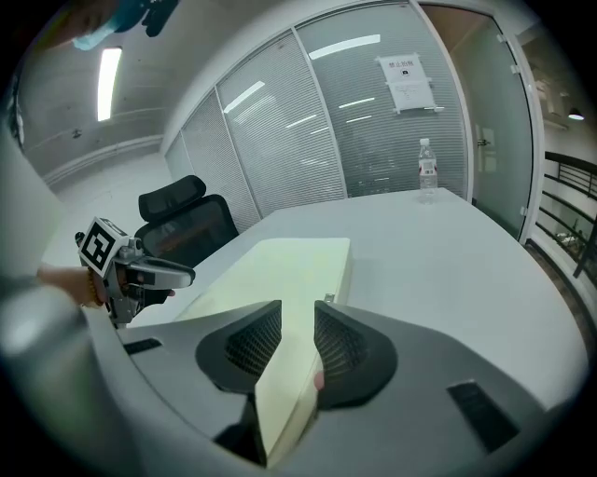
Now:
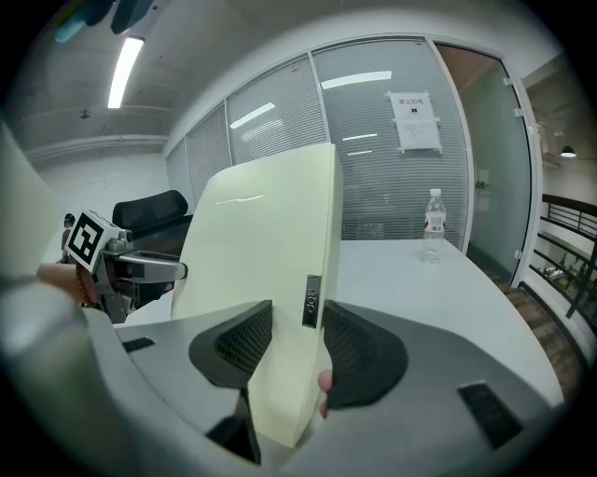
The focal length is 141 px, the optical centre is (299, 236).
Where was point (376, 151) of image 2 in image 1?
[373, 114]
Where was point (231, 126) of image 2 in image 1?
[225, 110]
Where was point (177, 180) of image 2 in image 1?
[180, 174]
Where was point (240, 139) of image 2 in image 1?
[236, 122]
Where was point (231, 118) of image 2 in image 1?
[224, 103]
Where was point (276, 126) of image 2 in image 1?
[270, 103]
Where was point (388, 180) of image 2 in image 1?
[387, 141]
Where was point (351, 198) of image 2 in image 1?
[354, 162]
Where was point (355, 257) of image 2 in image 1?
[363, 208]
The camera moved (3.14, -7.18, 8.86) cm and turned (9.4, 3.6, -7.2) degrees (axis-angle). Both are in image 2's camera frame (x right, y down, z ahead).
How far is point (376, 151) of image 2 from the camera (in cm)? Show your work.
In image 1: (373, 114)
Lens distortion: too large to triangulate
Depth ≈ 87.4 cm
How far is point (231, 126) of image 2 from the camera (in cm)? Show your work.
In image 1: (225, 110)
Lens distortion: too large to triangulate
Depth ≈ 129.4 cm
